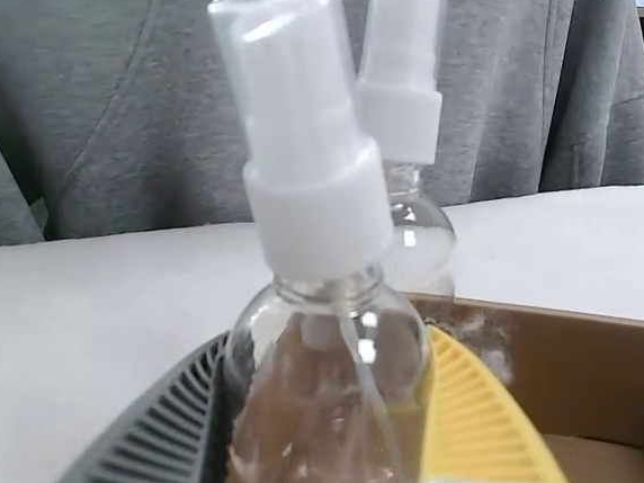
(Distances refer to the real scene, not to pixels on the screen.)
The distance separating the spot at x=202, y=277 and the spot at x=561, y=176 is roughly 29.1cm.
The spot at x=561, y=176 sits 40.8cm from the camera.
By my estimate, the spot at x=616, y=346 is 18.7cm from the camera.
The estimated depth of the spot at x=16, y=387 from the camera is 21.7cm.
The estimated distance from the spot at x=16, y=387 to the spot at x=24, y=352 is 1.9cm.
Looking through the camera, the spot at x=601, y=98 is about 37.4cm away.
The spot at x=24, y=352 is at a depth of 23.1cm.
